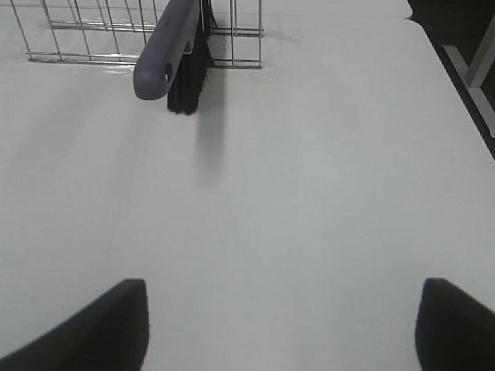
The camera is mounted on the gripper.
How far should the end effector advance along its axis to be level with the brush handle near x=175, y=27? A rough figure will do. -> The brush handle near x=175, y=27: 36 cm.
In image space from the wrist cam, does the gripper go up or down toward the brush handle near x=175, y=27? -> Shift up.
How far must I translate sideways so my jaws align with the brush handle near x=175, y=27? A rough figure will do. -> Best guess: 10 cm left.
